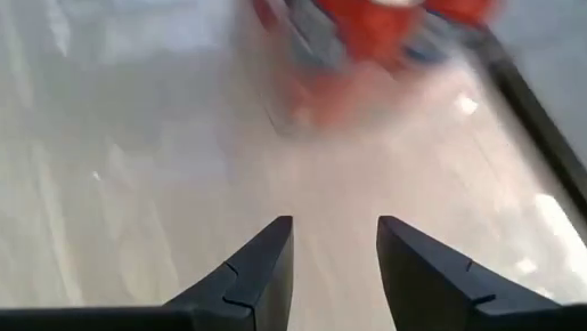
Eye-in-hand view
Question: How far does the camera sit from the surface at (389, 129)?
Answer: 0.305 metres

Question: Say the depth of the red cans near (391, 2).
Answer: 0.184 metres

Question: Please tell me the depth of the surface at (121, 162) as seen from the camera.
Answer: 0.243 metres

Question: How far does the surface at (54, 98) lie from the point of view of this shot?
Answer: 0.251 metres

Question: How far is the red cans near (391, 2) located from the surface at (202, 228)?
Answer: 0.171 metres

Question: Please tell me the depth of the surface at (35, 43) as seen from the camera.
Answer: 0.265 metres

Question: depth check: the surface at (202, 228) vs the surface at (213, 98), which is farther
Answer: the surface at (213, 98)

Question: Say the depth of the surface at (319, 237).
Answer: 0.252 metres

